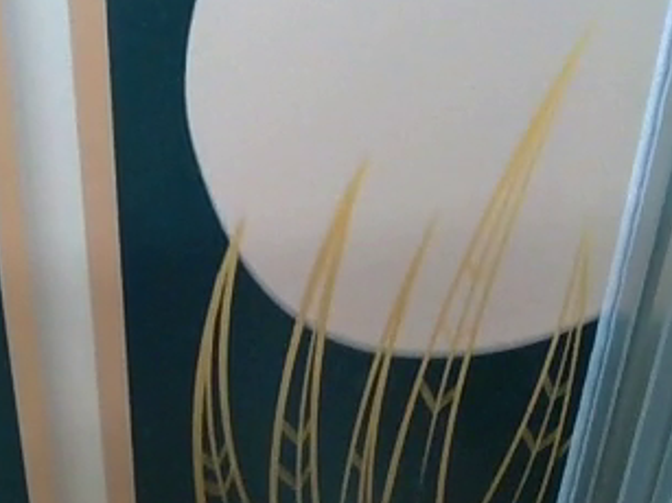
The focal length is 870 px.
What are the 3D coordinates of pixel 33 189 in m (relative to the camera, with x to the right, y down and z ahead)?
(-0.102, -0.021, 0.284)

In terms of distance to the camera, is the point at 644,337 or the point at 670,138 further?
the point at 644,337

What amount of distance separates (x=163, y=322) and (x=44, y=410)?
0.057 metres

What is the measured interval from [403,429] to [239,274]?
4.48 inches

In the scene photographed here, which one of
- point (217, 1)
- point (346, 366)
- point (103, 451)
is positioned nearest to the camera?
point (217, 1)

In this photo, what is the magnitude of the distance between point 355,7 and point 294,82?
1.26 inches

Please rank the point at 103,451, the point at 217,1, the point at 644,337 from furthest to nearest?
the point at 644,337 > the point at 103,451 > the point at 217,1

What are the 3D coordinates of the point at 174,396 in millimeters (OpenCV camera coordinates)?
(-65, 58, 337)

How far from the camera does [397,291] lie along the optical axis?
1.159ft

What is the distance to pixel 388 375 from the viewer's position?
370 mm

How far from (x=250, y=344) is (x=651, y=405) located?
0.183 metres

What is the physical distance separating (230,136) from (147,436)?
0.127 meters

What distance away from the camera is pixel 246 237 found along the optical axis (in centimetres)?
31.9

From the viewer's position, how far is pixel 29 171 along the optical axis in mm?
281

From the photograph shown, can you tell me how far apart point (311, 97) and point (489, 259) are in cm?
10.7

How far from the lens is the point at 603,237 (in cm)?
37.8

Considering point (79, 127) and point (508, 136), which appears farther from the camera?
point (508, 136)

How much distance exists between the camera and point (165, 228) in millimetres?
307

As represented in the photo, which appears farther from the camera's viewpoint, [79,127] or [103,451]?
[103,451]

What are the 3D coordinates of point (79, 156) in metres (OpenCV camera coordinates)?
(-0.086, -0.032, 0.285)

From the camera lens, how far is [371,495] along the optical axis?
15.55 inches

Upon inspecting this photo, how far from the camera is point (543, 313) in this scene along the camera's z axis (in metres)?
0.384

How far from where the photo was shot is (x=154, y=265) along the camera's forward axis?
1.020 feet
